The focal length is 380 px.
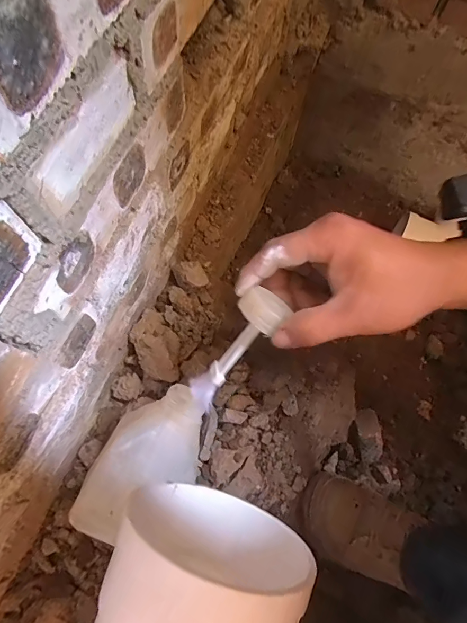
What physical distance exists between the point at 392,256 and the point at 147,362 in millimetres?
286

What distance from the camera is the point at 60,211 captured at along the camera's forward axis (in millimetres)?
236

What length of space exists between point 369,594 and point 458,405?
1.192ft

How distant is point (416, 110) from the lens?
64.9 cm

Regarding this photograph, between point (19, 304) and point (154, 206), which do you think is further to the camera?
point (154, 206)

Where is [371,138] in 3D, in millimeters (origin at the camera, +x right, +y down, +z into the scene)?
(262, -328, 726)

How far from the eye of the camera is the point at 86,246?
278 mm

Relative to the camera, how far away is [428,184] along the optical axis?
30.07 inches

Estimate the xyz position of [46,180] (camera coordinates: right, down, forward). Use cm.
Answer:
(-10.3, -7.3, 21.2)

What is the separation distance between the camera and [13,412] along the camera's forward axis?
271mm

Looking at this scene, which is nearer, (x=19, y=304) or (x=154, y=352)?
(x=19, y=304)

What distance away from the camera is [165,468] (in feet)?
1.110

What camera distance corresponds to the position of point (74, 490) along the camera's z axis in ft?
1.374

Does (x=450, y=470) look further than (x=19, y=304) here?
Yes

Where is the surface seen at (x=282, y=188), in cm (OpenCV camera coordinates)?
(10.2, -25.6, 79.7)

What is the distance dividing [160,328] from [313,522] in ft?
1.157

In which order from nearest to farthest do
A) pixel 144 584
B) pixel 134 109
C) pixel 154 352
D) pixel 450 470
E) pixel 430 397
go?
1. pixel 144 584
2. pixel 134 109
3. pixel 154 352
4. pixel 450 470
5. pixel 430 397

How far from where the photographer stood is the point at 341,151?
30.54 inches

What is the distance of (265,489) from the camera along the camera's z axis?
0.457 meters

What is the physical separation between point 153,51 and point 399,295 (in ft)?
0.760

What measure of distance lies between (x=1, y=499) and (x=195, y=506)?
161 mm

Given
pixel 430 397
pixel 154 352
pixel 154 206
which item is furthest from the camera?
pixel 430 397

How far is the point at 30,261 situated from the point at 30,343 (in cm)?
6.4
